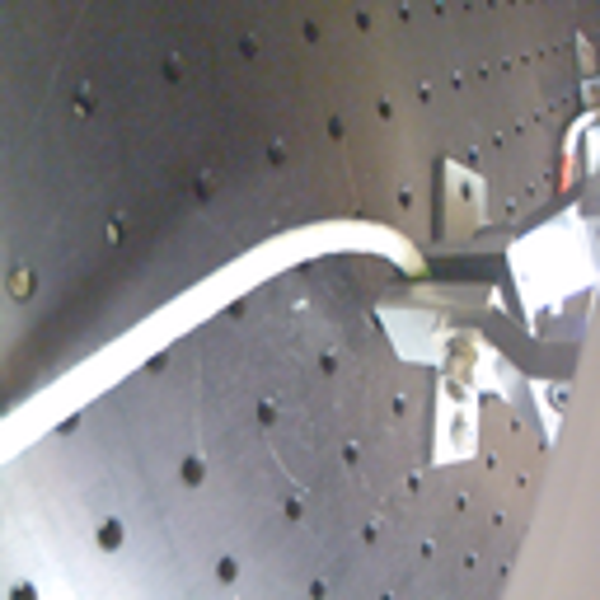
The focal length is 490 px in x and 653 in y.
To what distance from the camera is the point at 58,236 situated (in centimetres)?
9.9

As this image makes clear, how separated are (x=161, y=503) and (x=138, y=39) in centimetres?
8.4

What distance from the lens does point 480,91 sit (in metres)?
0.197

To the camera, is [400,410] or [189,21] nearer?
[189,21]

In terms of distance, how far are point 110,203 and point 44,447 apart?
0.043 meters

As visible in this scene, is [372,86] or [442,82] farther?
[442,82]

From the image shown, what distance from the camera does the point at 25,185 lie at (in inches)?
3.70

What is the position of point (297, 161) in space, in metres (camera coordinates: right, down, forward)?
(0.001, -0.029, 0.137)

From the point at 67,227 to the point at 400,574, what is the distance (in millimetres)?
136

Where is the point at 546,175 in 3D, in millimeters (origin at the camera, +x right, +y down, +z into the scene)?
(133, -49, 236)

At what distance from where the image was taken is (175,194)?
0.378 ft

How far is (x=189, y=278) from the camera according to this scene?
0.117m

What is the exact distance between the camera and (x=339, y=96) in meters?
0.148

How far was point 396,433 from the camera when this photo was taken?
160mm

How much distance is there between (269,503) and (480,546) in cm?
11.3

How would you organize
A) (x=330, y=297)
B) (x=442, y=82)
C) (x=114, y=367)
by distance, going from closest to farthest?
(x=114, y=367)
(x=330, y=297)
(x=442, y=82)

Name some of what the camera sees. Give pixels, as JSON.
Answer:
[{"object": "cable", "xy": [203, 297]}]

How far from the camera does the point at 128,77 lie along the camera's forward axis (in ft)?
0.354
